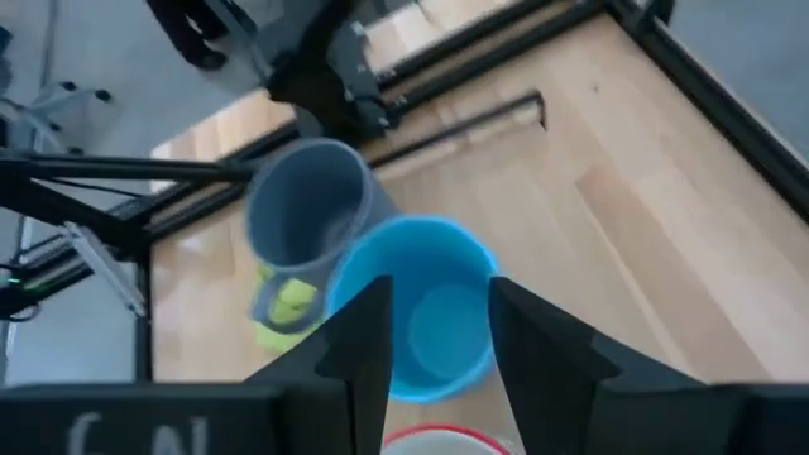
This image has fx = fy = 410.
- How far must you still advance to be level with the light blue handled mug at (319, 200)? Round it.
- 0.19 metres.
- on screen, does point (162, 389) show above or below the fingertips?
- Below.
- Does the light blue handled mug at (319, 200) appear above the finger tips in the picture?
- Yes.
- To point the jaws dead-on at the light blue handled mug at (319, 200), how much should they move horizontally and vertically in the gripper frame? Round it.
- Left by 0.07 metres / down by 0.03 metres.
